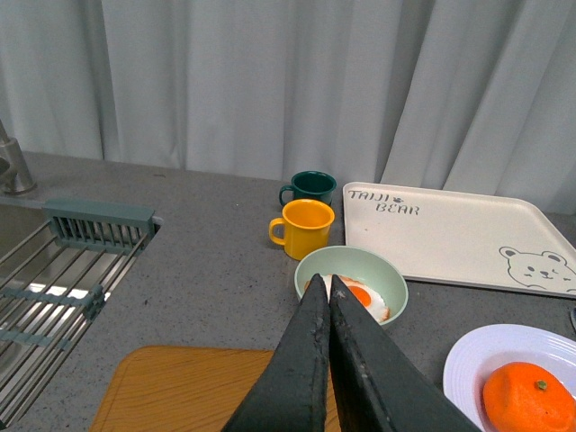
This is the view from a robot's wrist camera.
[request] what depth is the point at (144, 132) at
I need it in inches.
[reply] 28.6 inches
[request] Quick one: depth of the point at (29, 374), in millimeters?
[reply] 373 millimeters
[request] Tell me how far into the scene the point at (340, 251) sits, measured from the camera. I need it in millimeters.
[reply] 474 millimeters
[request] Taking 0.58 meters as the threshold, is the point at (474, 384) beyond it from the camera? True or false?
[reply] false
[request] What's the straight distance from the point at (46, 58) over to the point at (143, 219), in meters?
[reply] 0.367 meters
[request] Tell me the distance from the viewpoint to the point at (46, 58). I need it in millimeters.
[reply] 658 millimeters
